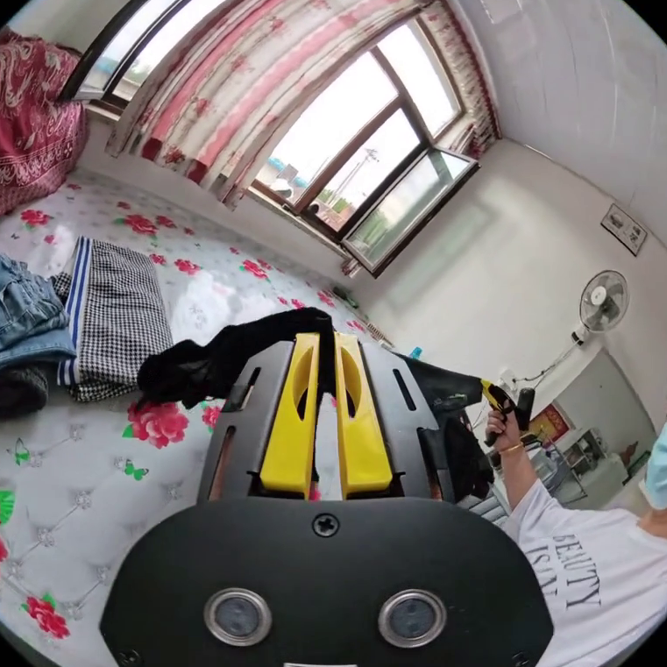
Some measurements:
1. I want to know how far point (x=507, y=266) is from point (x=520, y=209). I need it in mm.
About 607 mm, straight-line.
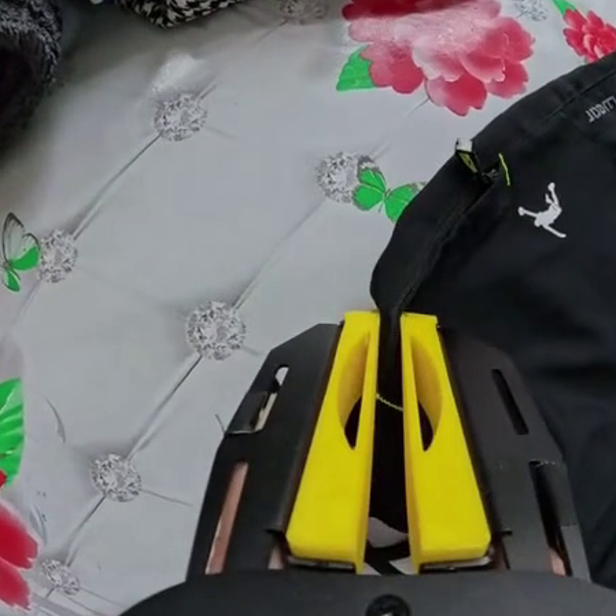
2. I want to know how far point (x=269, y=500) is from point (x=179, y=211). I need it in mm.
About 194 mm, straight-line.
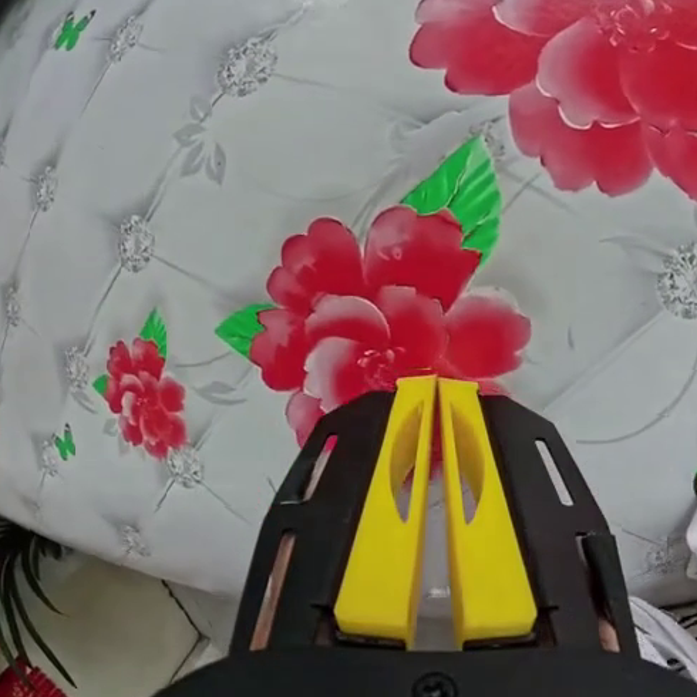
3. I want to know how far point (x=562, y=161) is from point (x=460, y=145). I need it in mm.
About 43 mm, straight-line.
